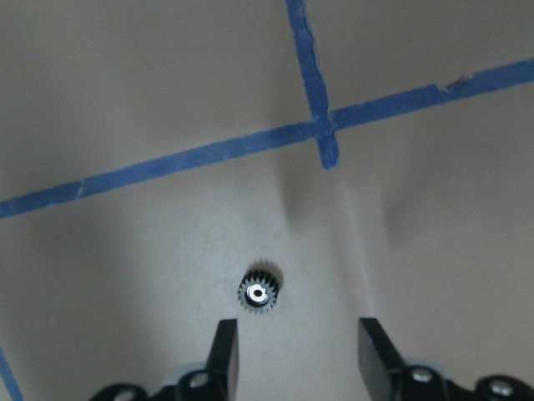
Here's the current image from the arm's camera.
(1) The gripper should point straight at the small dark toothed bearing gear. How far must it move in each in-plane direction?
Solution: 0.7 inches to the left and 0.1 inches up
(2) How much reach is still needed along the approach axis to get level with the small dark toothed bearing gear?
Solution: 2.2 inches
